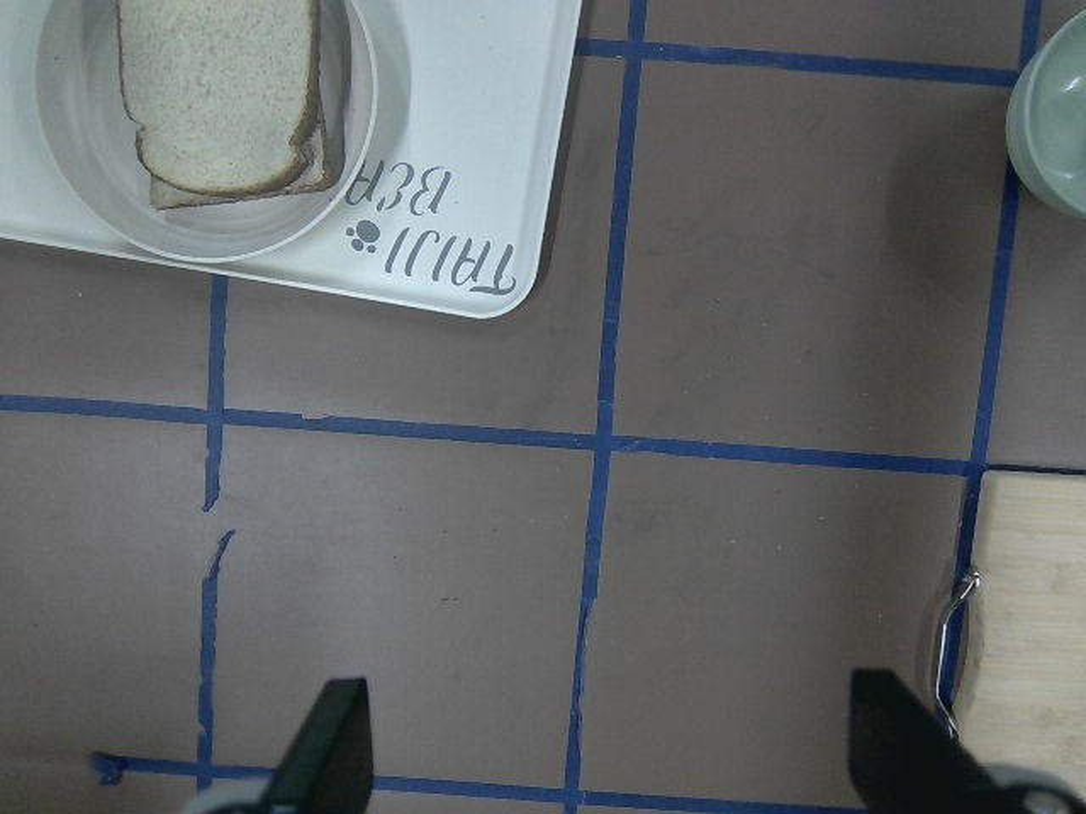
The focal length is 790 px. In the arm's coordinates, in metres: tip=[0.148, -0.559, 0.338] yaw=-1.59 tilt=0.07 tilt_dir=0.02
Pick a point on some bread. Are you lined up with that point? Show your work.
Bread: at (221, 85)
Spot straight below the gripper: (569, 473)
Offset right in the picture ≈ -0.188 m
Offset up in the picture ≈ 0.226 m
Picture right, in the arm's axes = (cos(yaw), sin(yaw)) = (cos(-1.59), sin(-1.59)) = (-0.019, -1.000)
Picture up, in the arm's axes = (-sin(yaw), cos(yaw)) = (1.000, -0.019)
Move = offset right × picture right + offset up × picture up = -0.188 × (-0.019, -1.000) + 0.226 × (1.000, -0.019) = (0.230, 0.184) m
New position = tip + move = (0.148, -0.559) + (0.230, 0.184) = (0.378, -0.375) m
Length of the move = √(0.230² + 0.184²) = 0.295 m
Lined up (within 0.02 m)? 0.295 ≥ 0.02, so no
